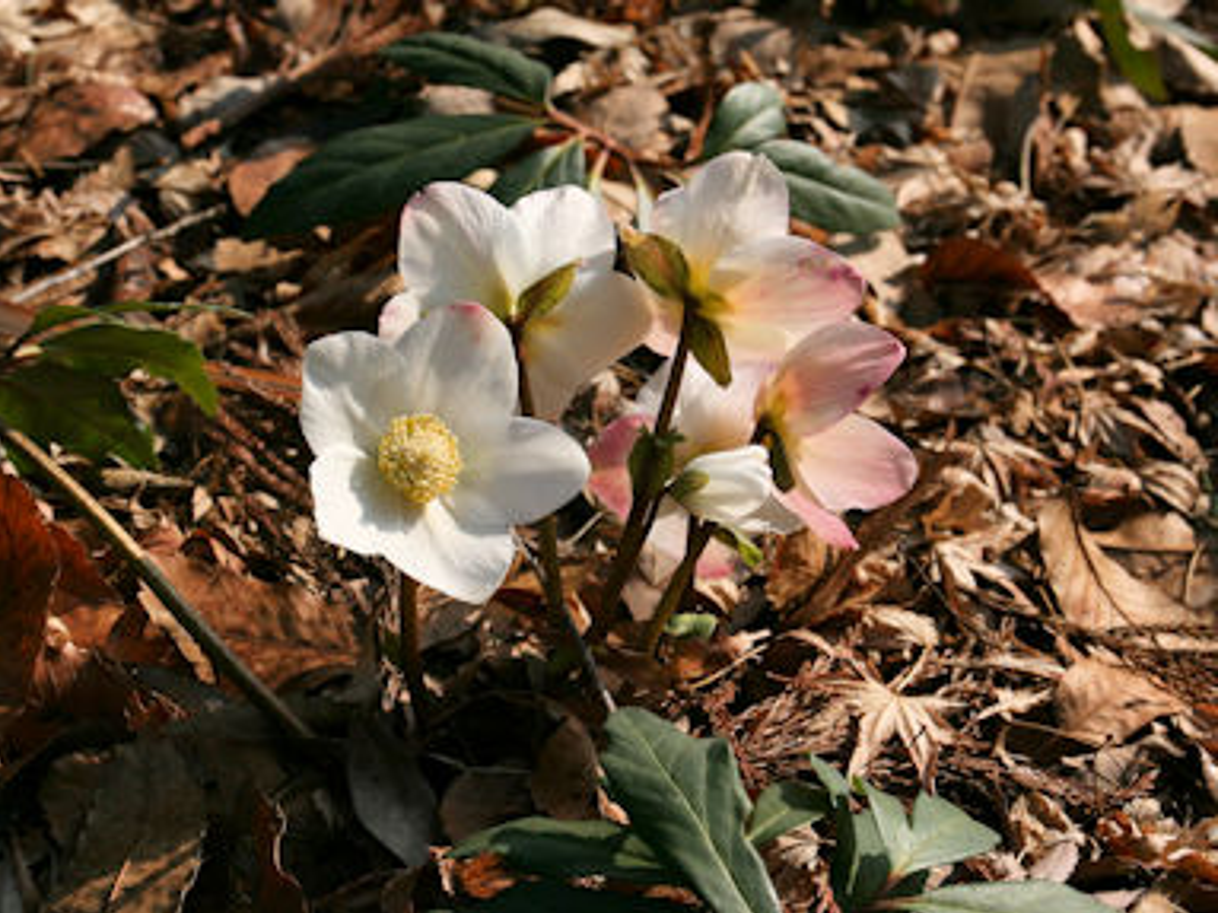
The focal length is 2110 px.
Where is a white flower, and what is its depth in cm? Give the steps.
Position in the image: (430, 450)
Endpoints: (348, 335), (510, 564)
Apparent size = √((510 - 348)² + (564 - 335)²) = 281 px
True size ≈ 7.0 cm
Depth = focal length · true size / apparent size = 2110 · 7.0 / 281 = 52.6 cm
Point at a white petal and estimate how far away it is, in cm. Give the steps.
Position in the image: (583, 335)
Endpoints: (535, 411), (634, 281)
Apparent size = √((634 - 535)² + (411 - 281)²) = 163 px
True size ≈ 4.2 cm
Depth = focal length · true size / apparent size = 2110 · 4.2 / 163 = 54.4 cm
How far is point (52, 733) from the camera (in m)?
0.60
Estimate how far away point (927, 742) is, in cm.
61.5
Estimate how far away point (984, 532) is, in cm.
70.6
